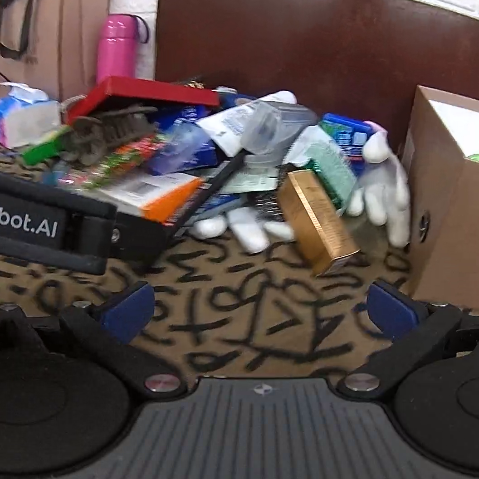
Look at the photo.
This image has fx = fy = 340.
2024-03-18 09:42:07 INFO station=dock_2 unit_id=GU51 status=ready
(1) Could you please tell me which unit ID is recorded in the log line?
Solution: The unit ID recorded in the log line is GU51.
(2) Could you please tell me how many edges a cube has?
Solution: A cube has twelve edges.
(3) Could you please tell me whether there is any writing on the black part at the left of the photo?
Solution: Yes, there is some white lettering on it.
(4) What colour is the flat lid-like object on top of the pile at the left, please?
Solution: It is red.
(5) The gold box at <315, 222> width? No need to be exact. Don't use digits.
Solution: Four centimetres.
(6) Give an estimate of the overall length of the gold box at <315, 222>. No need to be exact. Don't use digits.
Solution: Eight centimetres.
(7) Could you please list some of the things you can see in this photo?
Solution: I can see a bottle, a cardboard box, a white glove, a pile of mixed items and a patterned cloth, with gripper parts in front.
